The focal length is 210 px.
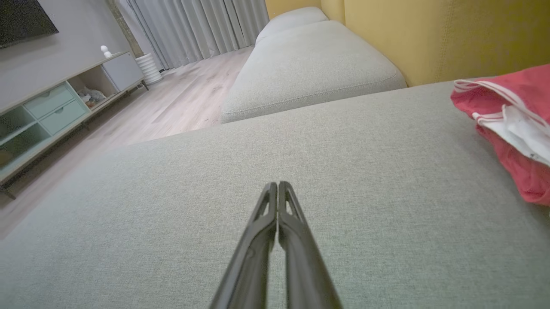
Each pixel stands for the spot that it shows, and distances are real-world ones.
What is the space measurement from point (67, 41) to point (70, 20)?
268 millimetres

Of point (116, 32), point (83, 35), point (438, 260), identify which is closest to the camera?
point (438, 260)

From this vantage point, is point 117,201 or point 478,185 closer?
point 478,185

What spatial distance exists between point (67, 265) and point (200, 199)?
7.87 inches

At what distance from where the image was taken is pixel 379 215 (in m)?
0.208

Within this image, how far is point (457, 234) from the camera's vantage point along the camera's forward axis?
0.585 ft

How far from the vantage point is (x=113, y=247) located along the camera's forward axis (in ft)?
0.891

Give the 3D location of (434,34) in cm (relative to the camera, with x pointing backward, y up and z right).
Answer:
(-45.5, 30.7, 35.5)

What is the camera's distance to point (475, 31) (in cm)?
40.1

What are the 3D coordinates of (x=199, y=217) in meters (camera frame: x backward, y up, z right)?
(-0.267, -0.057, -0.096)

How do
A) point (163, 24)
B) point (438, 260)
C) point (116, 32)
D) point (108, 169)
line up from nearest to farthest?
point (438, 260) < point (108, 169) < point (116, 32) < point (163, 24)

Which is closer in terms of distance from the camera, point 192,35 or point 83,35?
point 83,35

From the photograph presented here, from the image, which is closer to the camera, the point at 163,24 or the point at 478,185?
the point at 478,185

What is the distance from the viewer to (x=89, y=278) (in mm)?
248

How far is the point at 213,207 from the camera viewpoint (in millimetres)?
271

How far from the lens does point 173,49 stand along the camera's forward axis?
338.4 centimetres

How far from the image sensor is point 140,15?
10.097 ft

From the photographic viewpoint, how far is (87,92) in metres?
2.135

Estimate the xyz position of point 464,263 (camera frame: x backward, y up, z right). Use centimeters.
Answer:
(-16.3, -7.3, 15.1)

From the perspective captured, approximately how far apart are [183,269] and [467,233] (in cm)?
27.3

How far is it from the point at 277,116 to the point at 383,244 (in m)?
0.326

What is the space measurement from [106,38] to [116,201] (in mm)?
3336

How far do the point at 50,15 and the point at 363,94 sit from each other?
3.150m
